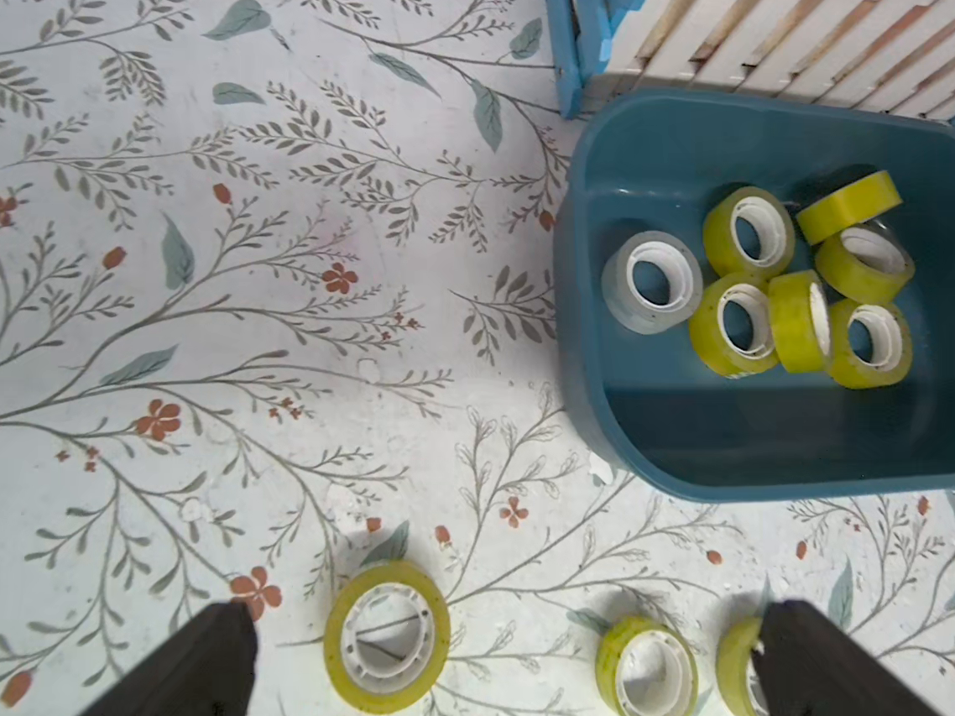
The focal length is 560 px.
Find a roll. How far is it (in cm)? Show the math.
Position in the image: (659, 248)
Edge pixels: (617, 319), (688, 249)
Size in pixels = √((688 − 617)² + (319 − 249)²) = 100 px
Real size ≈ 5.0 cm
Distance from the camera = focal length × real size ÷ size in pixels = 560 × 5.0 ÷ 100 = 28.0 cm
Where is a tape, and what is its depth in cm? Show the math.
Position in the image: (390, 613)
Edge pixels: (324, 637), (449, 637)
Size in pixels = 449 − 324 = 125 px
Real size ≈ 4.7 cm
Distance from the camera = focal length × real size ÷ size in pixels = 560 × 4.7 ÷ 125 = 21.1 cm
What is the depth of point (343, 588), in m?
0.232
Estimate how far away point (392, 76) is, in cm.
28.9
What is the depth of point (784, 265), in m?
0.304
